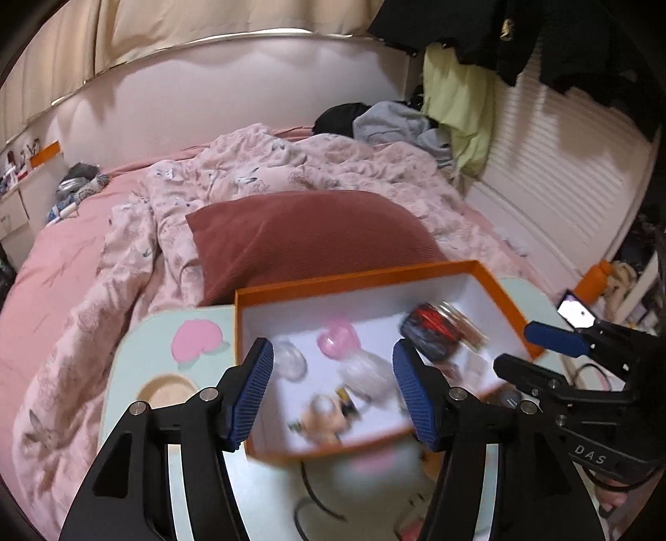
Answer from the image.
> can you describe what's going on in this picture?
a black gripper with blue ridged pads is reaching toward a shallow box holding a few small items. behind it there's an unmade bed with a rumpled patterned cover and a cushion, and some clothes are hanging at the upper right.
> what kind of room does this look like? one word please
bedroom
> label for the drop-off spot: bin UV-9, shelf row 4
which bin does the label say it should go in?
bin UV-9
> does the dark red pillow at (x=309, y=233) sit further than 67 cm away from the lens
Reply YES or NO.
NO
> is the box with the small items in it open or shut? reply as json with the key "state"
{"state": "open"}
